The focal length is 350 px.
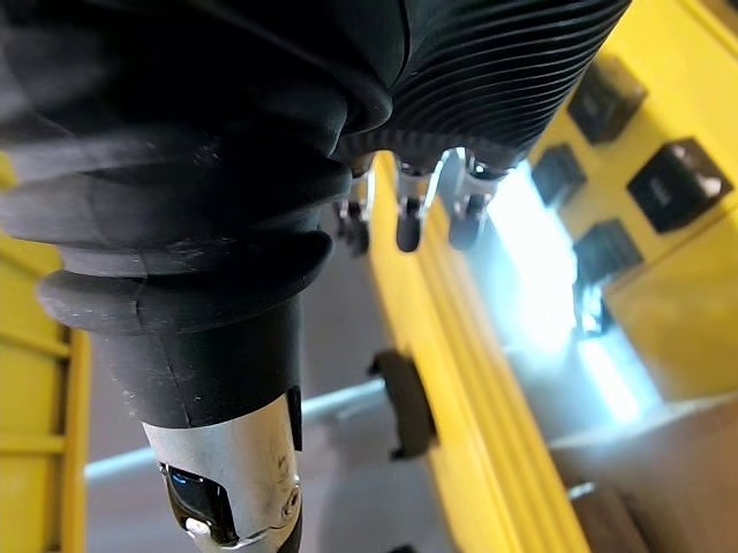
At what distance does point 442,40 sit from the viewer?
6.7 cm

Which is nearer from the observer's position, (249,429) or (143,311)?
(143,311)

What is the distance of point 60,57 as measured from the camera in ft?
0.123

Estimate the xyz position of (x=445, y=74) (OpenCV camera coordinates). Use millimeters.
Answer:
(19, -48, 77)

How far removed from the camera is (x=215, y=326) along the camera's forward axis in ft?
0.185

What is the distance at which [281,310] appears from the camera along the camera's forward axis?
0.065 m

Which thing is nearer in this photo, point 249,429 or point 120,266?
point 120,266

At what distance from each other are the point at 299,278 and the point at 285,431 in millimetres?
41

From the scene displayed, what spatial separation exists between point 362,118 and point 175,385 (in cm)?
6.0

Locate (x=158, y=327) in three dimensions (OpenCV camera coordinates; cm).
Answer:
(-3.2, 0.6, 5.5)

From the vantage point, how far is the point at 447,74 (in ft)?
0.254

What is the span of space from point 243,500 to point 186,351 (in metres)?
0.043

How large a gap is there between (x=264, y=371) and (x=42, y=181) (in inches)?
1.79

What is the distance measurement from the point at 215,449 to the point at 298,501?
36mm

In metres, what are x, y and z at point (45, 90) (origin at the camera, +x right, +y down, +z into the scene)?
(-0.036, -0.023, 0.039)

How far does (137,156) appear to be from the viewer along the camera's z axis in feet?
0.144

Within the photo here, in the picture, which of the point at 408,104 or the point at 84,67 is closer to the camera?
the point at 84,67

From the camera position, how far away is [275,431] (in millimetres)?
78

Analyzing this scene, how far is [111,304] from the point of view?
52 millimetres

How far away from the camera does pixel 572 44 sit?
70 millimetres
